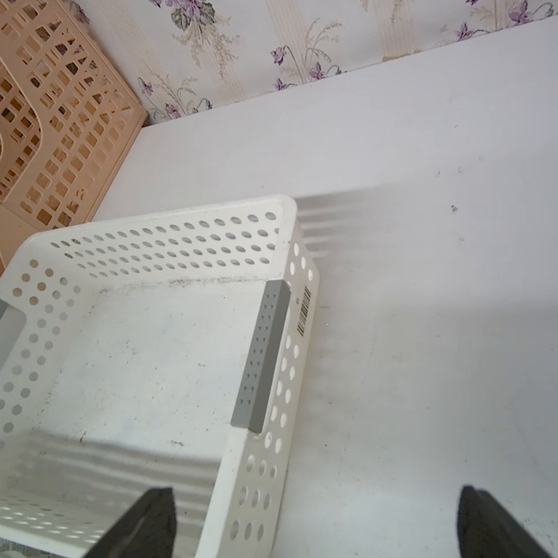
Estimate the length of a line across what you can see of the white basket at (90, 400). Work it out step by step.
Real size ≈ 22.2 cm
Edges: (64, 555), (173, 211)
Size in pixels = √((173 − 64)² + (555 − 211)²) = 361 px
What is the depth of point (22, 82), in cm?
44.4
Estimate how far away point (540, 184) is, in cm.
29.3
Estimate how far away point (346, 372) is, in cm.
27.6
